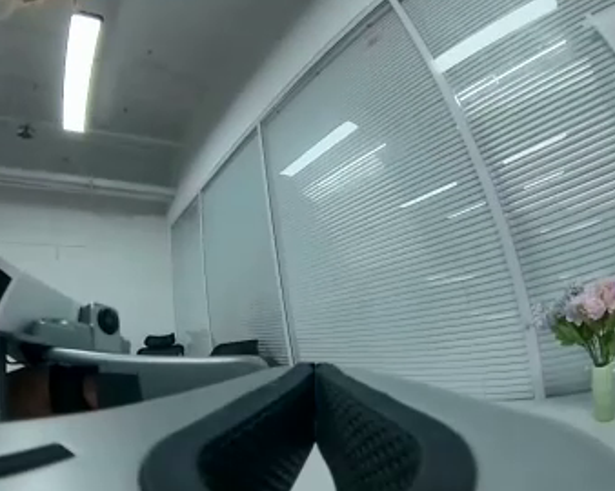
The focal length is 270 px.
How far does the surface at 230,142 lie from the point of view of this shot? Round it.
2.1 m.
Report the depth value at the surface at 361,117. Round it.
1.1 m.
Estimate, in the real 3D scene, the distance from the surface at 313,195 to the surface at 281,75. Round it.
0.9 m.
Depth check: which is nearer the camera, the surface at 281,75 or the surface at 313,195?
The surface at 313,195.
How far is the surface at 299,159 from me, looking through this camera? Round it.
1.4 m.
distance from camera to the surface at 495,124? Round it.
0.7 m.
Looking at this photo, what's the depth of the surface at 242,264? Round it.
1.8 m.
